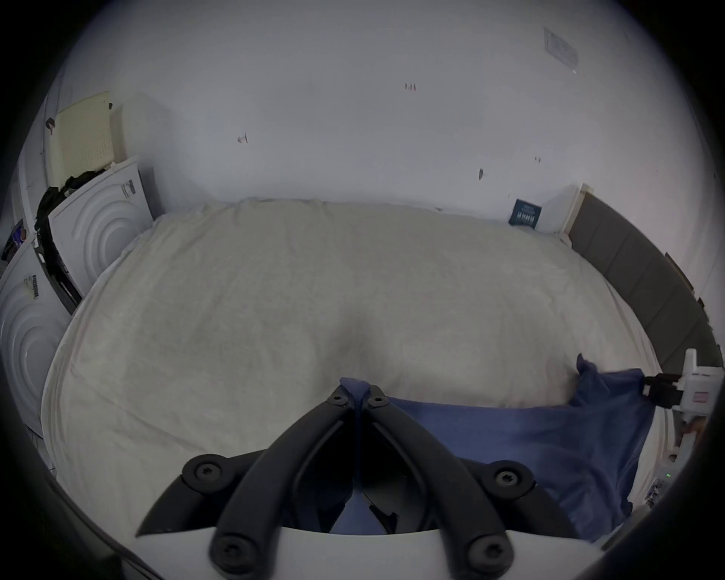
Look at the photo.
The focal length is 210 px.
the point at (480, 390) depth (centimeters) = 27.2
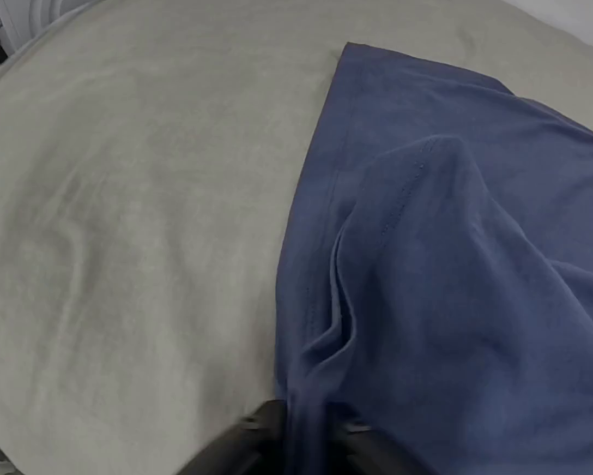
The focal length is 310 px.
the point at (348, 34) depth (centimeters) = 27.2
